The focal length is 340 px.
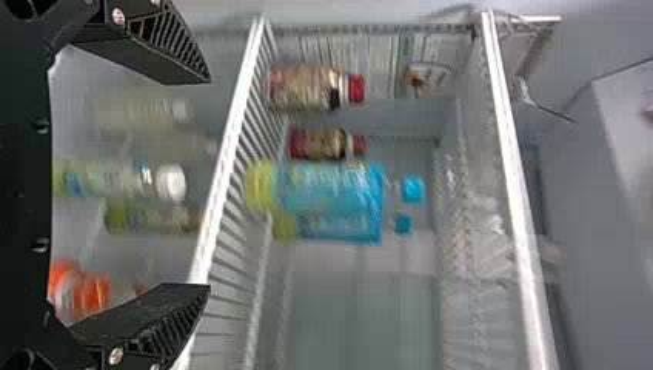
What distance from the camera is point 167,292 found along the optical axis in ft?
0.56

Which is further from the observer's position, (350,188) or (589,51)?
(589,51)

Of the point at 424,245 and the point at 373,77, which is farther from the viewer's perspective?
the point at 424,245

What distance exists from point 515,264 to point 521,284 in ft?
0.06

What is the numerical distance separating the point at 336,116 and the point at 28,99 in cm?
58.6

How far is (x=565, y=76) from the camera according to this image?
500 mm

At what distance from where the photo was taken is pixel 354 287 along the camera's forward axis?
61.0 centimetres

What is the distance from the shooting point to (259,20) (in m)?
0.43

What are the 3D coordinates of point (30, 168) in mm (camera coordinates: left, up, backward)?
(68, 3, -75)

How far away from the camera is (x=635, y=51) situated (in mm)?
452

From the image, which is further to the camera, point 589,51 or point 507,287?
point 589,51

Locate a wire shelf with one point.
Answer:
[222,165]

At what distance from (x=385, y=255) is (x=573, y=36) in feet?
1.42

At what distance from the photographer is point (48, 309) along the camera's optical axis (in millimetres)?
85

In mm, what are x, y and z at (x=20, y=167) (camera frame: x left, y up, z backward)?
(68, 4, -73)

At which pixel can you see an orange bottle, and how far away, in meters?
(68,292), 0.360 meters

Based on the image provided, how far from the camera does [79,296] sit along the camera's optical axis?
14.21 inches

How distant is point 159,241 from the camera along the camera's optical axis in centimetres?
66.1

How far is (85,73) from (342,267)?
524 millimetres

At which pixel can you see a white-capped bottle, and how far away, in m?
(116,179), 0.415 m
